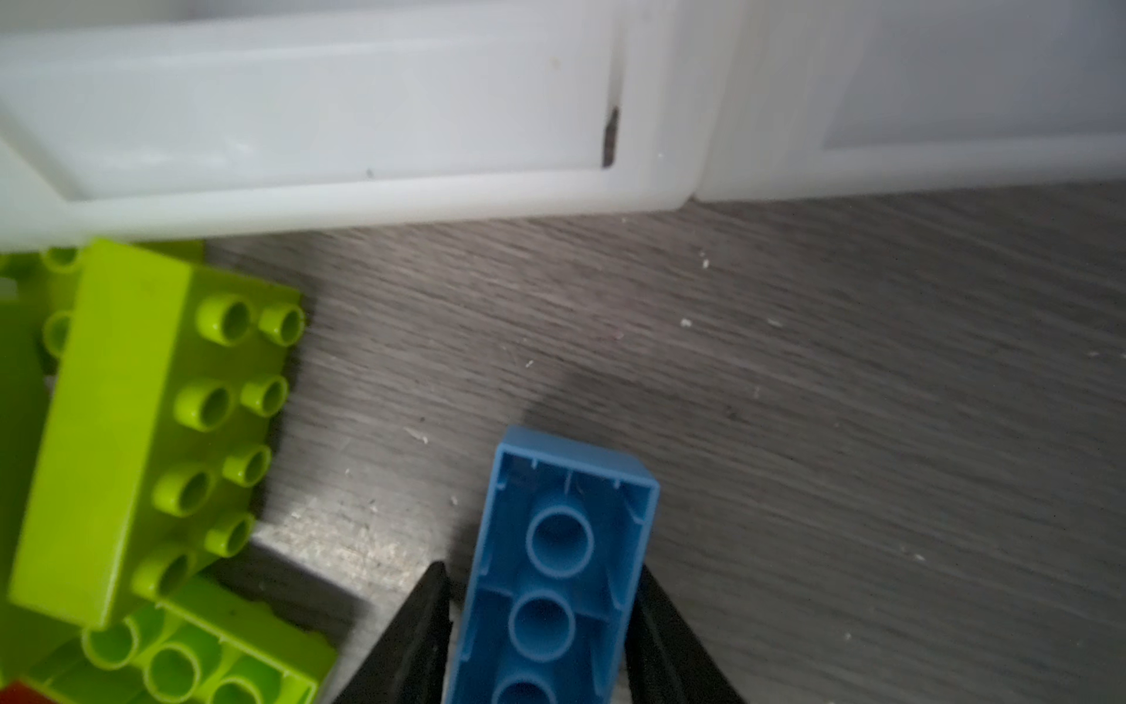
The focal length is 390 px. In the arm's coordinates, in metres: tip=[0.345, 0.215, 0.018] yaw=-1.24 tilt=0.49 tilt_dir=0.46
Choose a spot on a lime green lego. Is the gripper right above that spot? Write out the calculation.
Lime green lego: pixel (170, 385)
Where the gripper would land: (535, 568)
Error right in the image: about -0.063 m
Error up in the image: about 0.045 m
Image right, in the arm's axes = (cos(yaw), sin(yaw)) = (cos(-1.24), sin(-1.24)) = (0.325, -0.946)
Image up, in the arm's axes = (-sin(yaw), cos(yaw)) = (0.946, 0.325)
Move = error right * image right + error up * image up = -0.063 * (0.325, -0.946) + 0.045 * (0.946, 0.325) = (0.022, 0.074) m
Goal = tip + move = (0.345, 0.215) + (0.022, 0.074) = (0.367, 0.289) m
Length of the move = sqrt(0.022^2 + 0.074^2) = 0.077 m
Lined up (within 0.02 m)? 0.077 >= 0.02, so no
